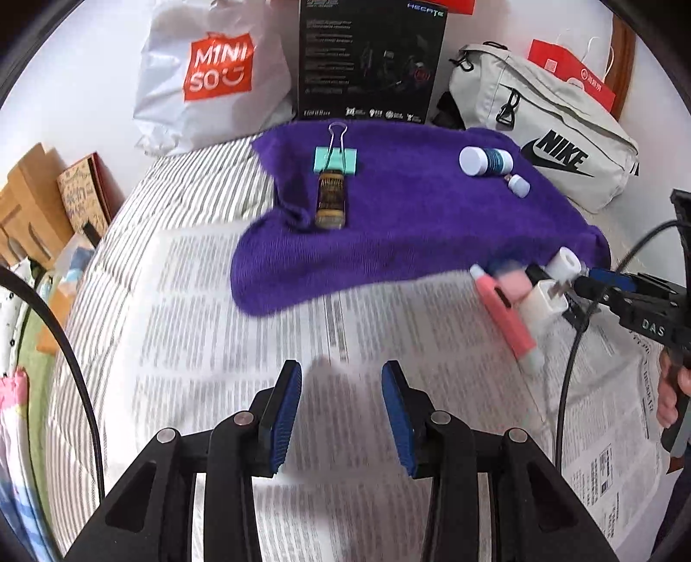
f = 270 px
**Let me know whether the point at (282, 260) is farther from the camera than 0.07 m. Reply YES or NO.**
YES.

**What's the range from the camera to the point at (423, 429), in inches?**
Around 2.9 in.

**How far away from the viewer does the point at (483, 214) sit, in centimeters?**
Around 22.5 cm.

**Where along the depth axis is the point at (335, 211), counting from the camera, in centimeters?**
Around 19.5 cm.

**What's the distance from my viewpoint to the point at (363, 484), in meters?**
Around 0.106 m.

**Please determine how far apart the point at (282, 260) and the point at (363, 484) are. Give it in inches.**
Around 4.9 in.

